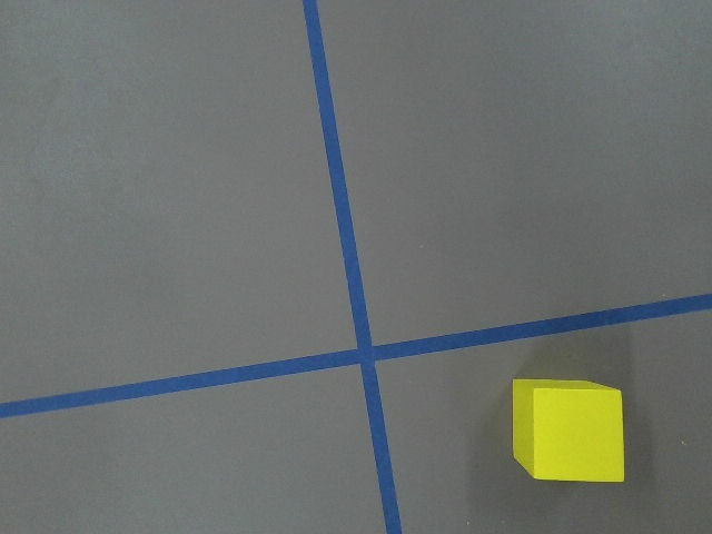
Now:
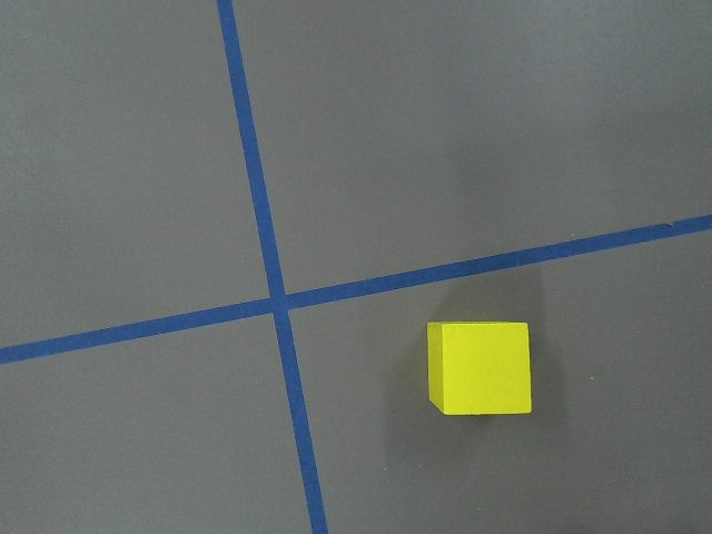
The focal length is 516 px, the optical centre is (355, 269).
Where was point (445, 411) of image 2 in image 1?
[535, 475]
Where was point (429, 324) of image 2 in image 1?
[515, 380]
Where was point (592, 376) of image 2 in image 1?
[683, 441]
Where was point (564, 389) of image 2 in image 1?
[653, 453]
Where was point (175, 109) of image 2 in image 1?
[272, 166]
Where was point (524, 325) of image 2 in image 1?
[617, 392]
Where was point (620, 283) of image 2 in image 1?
out of view
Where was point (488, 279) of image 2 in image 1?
[576, 338]
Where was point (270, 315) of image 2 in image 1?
[358, 366]
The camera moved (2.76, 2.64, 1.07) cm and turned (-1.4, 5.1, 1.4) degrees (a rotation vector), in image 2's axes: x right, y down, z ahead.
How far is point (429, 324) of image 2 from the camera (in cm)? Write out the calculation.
Same point in image 1: (515, 380)
Lens distortion: small
Corrected for the turn = (515, 380) rotated by (1.4, -5.1, -1.4) degrees = (468, 361)
Shift in x = 468 - 429 = 39 px
Pixels from centre = 468 - 355 = 113 px
Depth = (focal length * move right - pixels from centre * move ahead) / shift = (516 * 2.76 - 113 * 1.07) / 39 = (1424.16 - 120.91) / 39 = 1303.25 / 39 = 33.4 cm
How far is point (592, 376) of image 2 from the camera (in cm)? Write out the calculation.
Same point in image 1: (683, 441)
Lens distortion: small
Corrected for the turn = (683, 441) rotated by (1.4, -5.1, -1.4) degrees = (623, 412)
Shift in y = 412 - 376 = 36 px
Pixels from centre = 412 - 269 = 143 px
Depth = (focal length * move down - pixels from centre * move ahead) / shift = (516 * 2.64 - 143 * 1.07) / 36 = (1362.24 - 153.01) / 36 = 1209.23 / 36 = 33.6 cm
